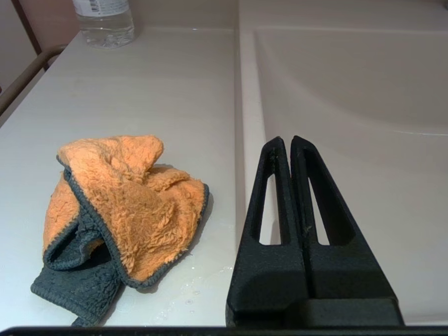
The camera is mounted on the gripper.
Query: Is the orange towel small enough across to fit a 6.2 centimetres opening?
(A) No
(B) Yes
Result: A
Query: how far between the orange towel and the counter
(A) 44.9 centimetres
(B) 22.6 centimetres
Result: B
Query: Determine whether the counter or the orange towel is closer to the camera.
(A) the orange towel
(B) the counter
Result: A
